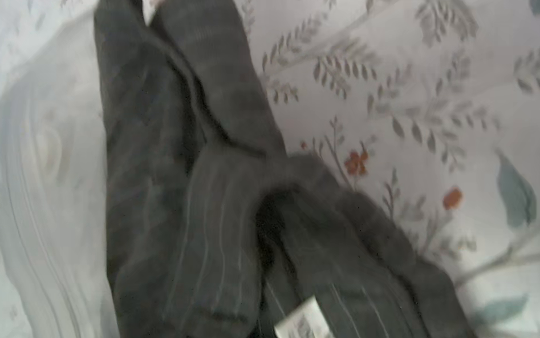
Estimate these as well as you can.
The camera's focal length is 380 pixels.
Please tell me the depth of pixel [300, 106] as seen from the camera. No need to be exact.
22 cm.

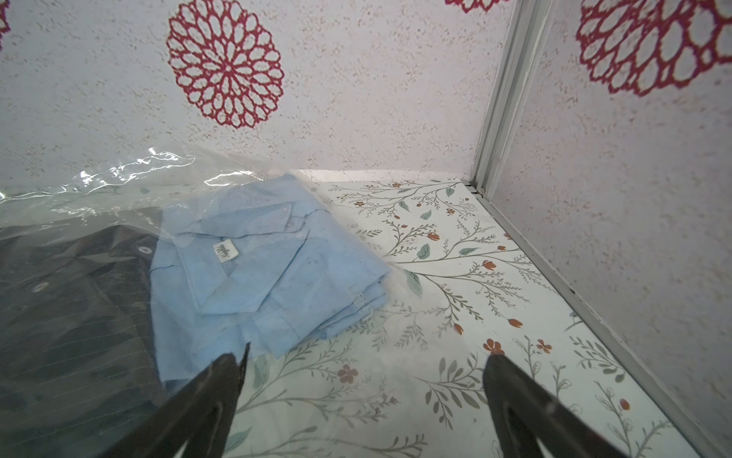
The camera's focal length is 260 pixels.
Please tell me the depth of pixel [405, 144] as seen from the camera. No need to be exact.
49 cm.

